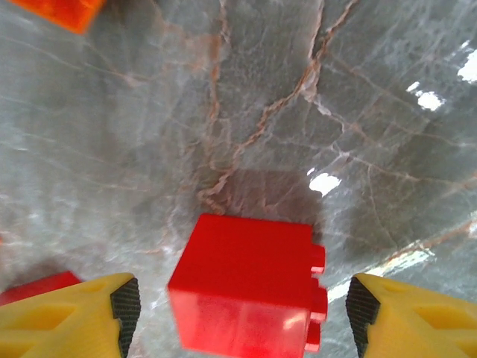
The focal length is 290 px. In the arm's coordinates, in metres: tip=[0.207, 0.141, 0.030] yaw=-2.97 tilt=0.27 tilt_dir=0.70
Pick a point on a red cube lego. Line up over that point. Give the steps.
Red cube lego: pixel (250, 286)
Where the gripper would land: (242, 286)
Error right in the picture ≈ 0.004 m
Error up in the picture ≈ 0.012 m
Picture right, in the arm's axes = (cos(yaw), sin(yaw)) = (cos(-2.97), sin(-2.97)) = (-0.985, -0.171)
Picture up, in the arm's axes = (-sin(yaw), cos(yaw)) = (0.171, -0.985)
Move = error right × picture right + error up × picture up = 0.004 × (-0.985, -0.171) + 0.012 × (0.171, -0.985) = (-0.002, -0.013) m
Goal = tip + move = (0.207, 0.141) + (-0.002, -0.013) = (0.205, 0.128) m
Length of the move = √((-0.002)² + (-0.013)²) = 0.013 m
Lined up to begin with (within 0.02 m)? 0.013 < 0.02, so yes
